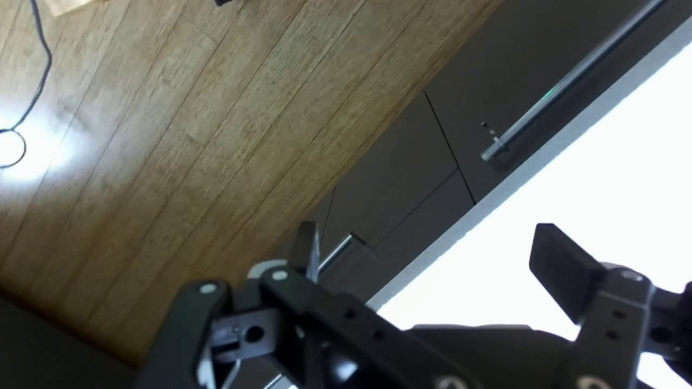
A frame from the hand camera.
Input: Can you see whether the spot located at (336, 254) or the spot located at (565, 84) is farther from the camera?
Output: spot located at (336, 254)
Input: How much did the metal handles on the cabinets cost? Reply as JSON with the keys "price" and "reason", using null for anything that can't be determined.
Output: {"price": null, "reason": "The photo can't show what the handles cost."}
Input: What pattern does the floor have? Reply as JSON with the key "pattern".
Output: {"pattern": "wood grain in long planks"}
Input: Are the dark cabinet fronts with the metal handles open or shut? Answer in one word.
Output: Shut
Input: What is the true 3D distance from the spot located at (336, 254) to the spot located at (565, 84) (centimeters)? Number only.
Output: 45.2
